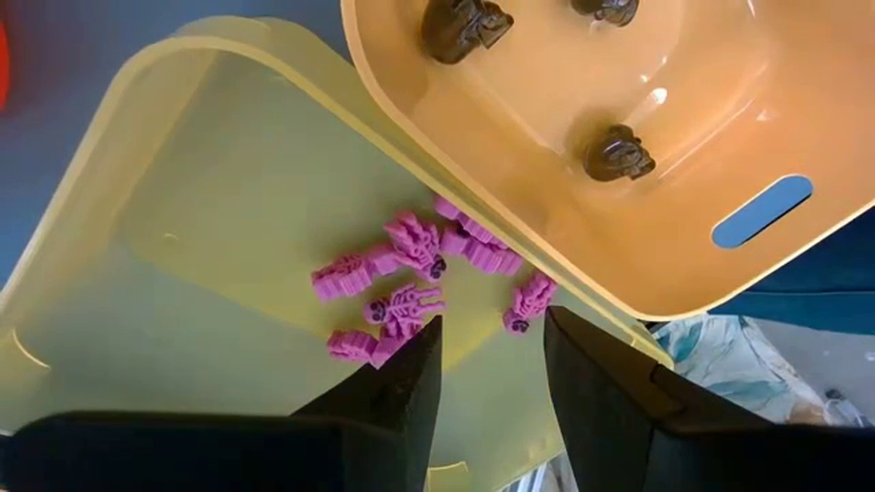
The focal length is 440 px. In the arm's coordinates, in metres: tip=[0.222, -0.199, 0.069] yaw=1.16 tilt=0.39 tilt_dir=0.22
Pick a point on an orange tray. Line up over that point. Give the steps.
Orange tray: pixel (685, 82)
Going straight down, the gripper lands at: (421, 182)
Offset right in the picture: about 0.096 m
Offset up in the picture: about 0.032 m
Picture right, in the arm's axes = (cos(yaw), sin(yaw)) = (cos(1.16), sin(1.16)) = (0.399, 0.917)
Picture up, in the arm's axes = (-sin(yaw), cos(yaw)) = (-0.917, 0.399)
Move = offset right * picture right + offset up * picture up = 0.096 * (0.399, 0.917) + 0.032 * (-0.917, 0.399) = (0.009, 0.101) m
Goal = tip + move = (0.222, -0.199) + (0.009, 0.101) = (0.231, -0.098) m
Distance to move = sqrt(0.009^2 + 0.101^2) = 0.101 m
Lined up already (within 0.02 m)? 0.101 >= 0.02, so no
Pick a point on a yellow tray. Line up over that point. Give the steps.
Yellow tray: pixel (205, 205)
Going straight down, the gripper lands at: (421, 182)
Offset right in the picture: about -0.078 m
Offset up in the picture: about -0.001 m
Picture right, in the arm's axes = (cos(yaw), sin(yaw)) = (cos(1.16), sin(1.16)) = (0.399, 0.917)
Picture up, in the arm's axes = (-sin(yaw), cos(yaw)) = (-0.917, 0.399)
Move = offset right * picture right + offset up * picture up = -0.078 * (0.399, 0.917) + (-0.001) * (-0.917, 0.399) = (-0.030, -0.072) m
Goal = tip + move = (0.222, -0.199) + (-0.030, -0.072) = (0.192, -0.271) m
Distance to move = sqrt((-0.030)^2 + (-0.072)^2) = 0.078 m
Lined up already (within 0.02 m)? 0.078 >= 0.02, so no
